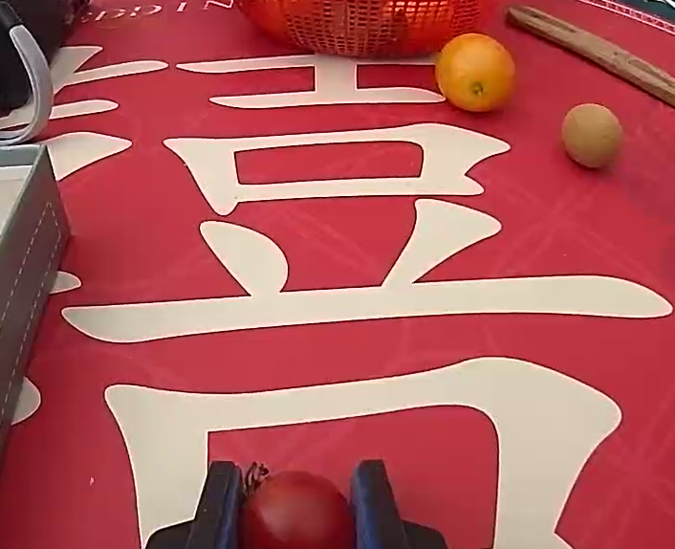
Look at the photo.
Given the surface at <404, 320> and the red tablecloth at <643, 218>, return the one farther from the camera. As for the surface at <404, 320> and the red tablecloth at <643, 218>, the farther away is the red tablecloth at <643, 218>.
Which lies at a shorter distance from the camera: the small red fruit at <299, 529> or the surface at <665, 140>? The small red fruit at <299, 529> and the surface at <665, 140> differ in depth, and the closer of them is the small red fruit at <299, 529>.
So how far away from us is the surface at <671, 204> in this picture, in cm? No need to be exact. The camera is separated from the surface at <671, 204> by 21 cm.
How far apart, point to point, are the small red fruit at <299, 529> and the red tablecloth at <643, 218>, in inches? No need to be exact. A straight line from the small red fruit at <299, 529> to the red tablecloth at <643, 218> would be 7 in long.
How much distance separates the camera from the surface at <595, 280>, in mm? The camera is separated from the surface at <595, 280> by 175 mm.
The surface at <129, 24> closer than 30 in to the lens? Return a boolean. true
